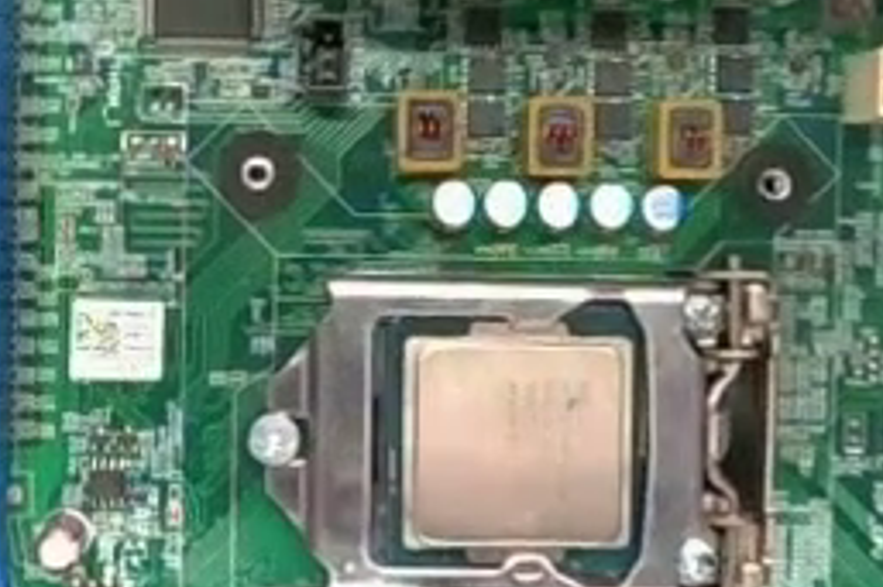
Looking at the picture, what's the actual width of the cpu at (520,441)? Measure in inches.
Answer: 1.3 inches or so.
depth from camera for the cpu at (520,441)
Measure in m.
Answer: The cpu at (520,441) sits about 0.192 metres away.
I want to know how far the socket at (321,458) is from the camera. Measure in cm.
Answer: Looks like 19.5 centimetres.
